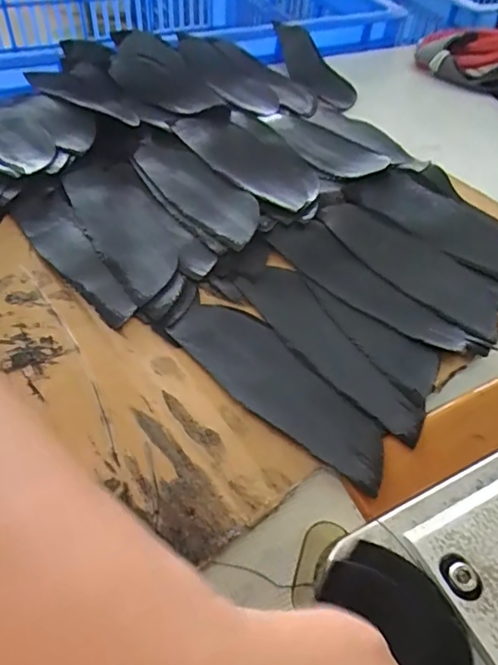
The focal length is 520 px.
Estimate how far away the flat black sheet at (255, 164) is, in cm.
38.0
